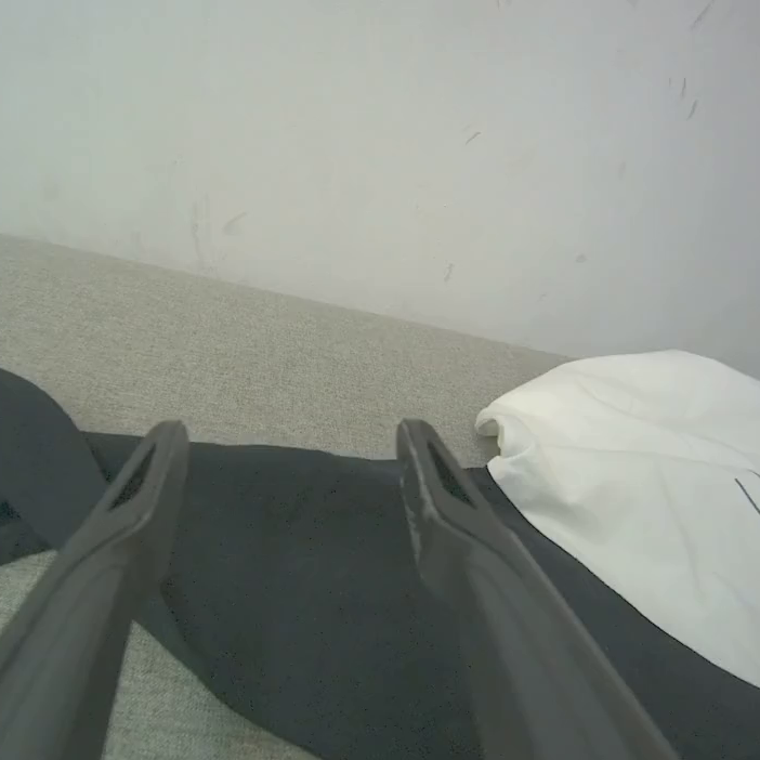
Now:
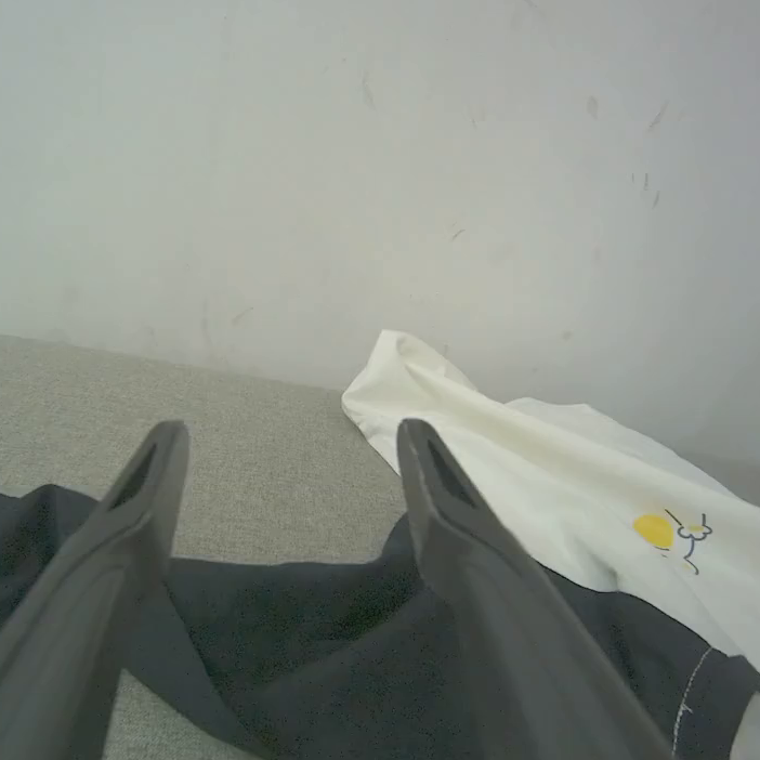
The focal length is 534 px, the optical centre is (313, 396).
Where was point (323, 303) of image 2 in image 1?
[321, 211]
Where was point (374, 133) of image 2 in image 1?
[384, 14]
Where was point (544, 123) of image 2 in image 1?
[576, 12]
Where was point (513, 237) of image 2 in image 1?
[532, 145]
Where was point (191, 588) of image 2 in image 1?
hidden
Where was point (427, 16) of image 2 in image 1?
out of view
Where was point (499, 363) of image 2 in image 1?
[505, 286]
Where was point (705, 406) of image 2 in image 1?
[717, 343]
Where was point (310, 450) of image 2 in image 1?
[293, 358]
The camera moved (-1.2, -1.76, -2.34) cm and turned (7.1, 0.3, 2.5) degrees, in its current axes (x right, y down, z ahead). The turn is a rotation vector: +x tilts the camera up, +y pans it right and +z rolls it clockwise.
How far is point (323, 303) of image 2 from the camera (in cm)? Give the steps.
Match in image 1: (321, 211)
Lens distortion: small
Corrected for the turn = (321, 211) rotated by (-7.1, -0.3, -2.5) degrees = (312, 282)
Parallax in y = 282 − 303 = -21 px
Pixels from centre = 282 − 396 = -114 px
Depth = (focal length × move down − pixels from centre × move ahead) ÷ parallax = (534 × (-1.76) − (-114) × (-2.34)) ÷ (-21) = (-939.84 − 266.76) ÷ (-21) = -1206.6 ÷ (-21) = 57.5 cm
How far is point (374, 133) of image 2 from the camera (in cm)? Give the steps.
Match in image 1: (384, 14)
Lens distortion: too large to triangulate
Estimated depth ≈ 48.7 cm
